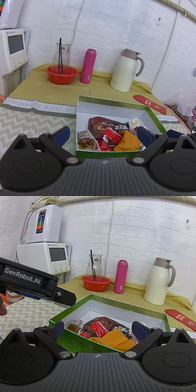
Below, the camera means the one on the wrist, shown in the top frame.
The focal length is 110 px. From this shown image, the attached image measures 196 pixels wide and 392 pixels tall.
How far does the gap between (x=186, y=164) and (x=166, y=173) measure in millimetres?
16

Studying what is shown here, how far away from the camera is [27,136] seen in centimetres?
24.9

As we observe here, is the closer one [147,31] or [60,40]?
[60,40]

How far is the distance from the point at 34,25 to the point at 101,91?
595mm

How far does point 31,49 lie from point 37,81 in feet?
0.819

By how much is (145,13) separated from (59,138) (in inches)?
32.92

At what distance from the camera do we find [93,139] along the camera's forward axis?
0.275 meters

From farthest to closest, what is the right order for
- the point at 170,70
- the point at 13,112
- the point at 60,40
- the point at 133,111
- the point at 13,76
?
the point at 170,70, the point at 13,76, the point at 60,40, the point at 133,111, the point at 13,112

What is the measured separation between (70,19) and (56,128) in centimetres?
60.0

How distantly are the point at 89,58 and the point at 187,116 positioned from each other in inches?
37.95

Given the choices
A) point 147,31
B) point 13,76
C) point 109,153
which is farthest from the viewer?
point 147,31

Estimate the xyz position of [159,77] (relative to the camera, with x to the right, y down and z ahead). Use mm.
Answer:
(503, -170, 812)

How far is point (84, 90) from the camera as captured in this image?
57.3 centimetres

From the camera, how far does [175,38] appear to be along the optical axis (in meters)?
0.644

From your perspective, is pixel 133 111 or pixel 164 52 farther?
pixel 164 52

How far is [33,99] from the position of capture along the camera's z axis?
390 mm

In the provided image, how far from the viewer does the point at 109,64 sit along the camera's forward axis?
714 millimetres

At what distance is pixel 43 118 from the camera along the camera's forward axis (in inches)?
12.93

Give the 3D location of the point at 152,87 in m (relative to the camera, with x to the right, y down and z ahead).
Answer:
(0.447, -0.086, 0.847)

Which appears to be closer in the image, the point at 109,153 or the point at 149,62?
the point at 109,153

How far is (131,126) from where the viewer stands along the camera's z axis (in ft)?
1.135

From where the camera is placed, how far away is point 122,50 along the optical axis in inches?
25.48

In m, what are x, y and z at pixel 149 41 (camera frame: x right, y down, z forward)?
(0.349, -0.398, 0.658)
